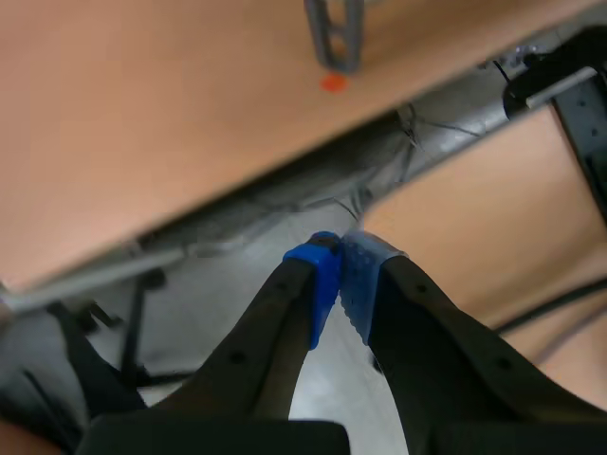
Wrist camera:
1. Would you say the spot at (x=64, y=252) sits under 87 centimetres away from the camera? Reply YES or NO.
YES
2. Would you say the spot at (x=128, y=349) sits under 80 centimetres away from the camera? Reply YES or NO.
NO
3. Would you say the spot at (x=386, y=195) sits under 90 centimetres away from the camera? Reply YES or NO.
YES
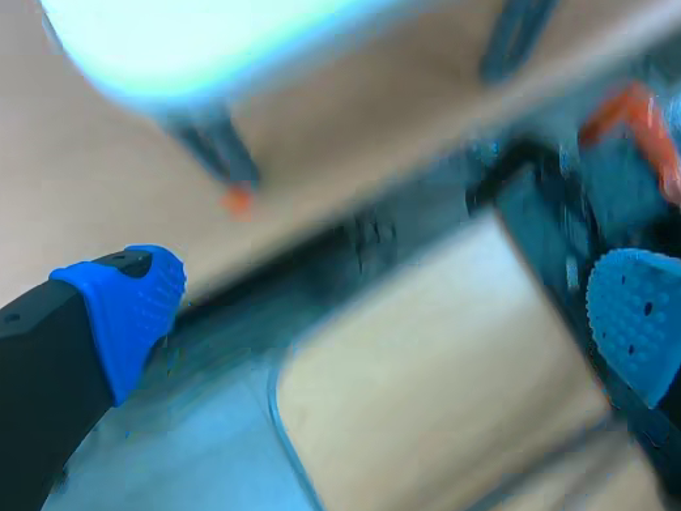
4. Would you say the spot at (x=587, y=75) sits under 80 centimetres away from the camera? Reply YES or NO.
YES
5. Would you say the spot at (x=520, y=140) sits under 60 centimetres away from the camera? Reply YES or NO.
YES
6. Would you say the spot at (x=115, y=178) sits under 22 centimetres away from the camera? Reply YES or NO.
NO
